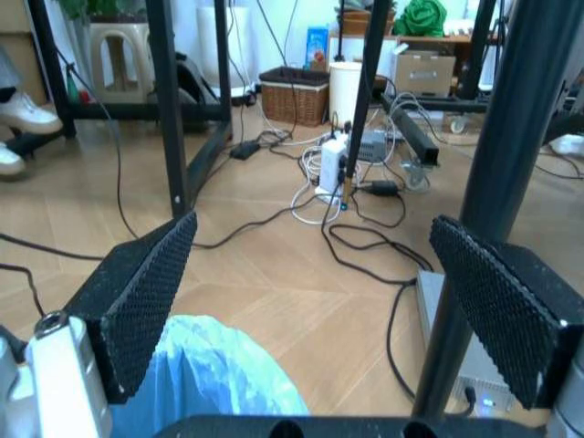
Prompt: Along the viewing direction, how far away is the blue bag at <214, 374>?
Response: ~0.292 m

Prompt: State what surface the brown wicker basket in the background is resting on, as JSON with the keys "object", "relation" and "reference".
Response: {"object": "brown wicker basket", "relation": "on", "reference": "floor"}

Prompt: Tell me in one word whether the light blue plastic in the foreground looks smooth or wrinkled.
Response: wrinkled

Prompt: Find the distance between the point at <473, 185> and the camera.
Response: ~0.283 m

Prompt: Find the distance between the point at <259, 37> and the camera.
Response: ~2.415 m

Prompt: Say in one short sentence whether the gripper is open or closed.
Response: The gripper is open.

